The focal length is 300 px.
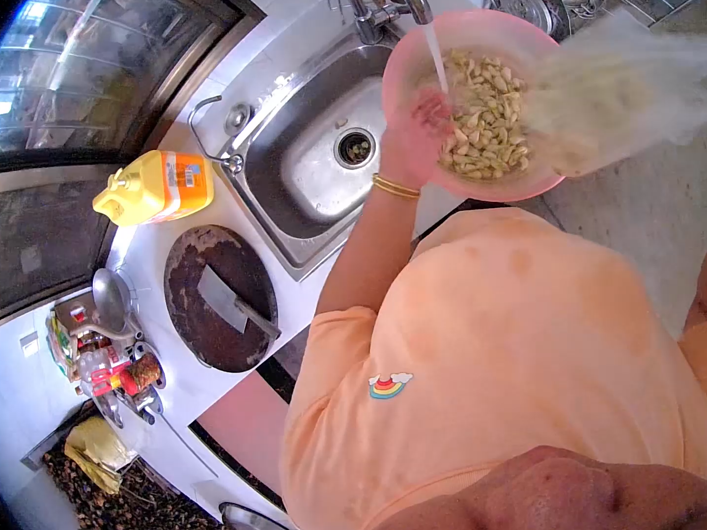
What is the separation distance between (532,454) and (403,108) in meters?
0.407

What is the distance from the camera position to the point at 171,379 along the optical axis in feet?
3.276

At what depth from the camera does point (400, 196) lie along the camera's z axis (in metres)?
0.366

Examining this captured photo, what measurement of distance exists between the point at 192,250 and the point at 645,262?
1.780 meters

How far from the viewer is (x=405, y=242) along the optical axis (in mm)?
377

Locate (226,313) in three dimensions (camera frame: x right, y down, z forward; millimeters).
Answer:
(-317, 117, 694)

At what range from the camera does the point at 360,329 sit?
31.7 cm

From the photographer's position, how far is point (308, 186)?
2.583ft

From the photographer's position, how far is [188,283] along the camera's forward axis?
725 millimetres

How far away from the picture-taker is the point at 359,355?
27.4 centimetres

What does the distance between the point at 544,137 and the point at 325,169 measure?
635mm

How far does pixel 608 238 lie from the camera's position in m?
1.077

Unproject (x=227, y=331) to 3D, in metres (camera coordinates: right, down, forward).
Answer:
(-0.327, 0.166, 0.714)

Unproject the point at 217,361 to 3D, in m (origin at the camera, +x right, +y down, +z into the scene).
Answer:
(-0.397, 0.268, 0.766)

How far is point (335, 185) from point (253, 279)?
1.056 ft

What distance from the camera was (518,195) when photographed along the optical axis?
0.406 meters

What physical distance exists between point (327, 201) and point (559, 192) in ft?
3.735

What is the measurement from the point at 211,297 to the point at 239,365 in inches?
7.75
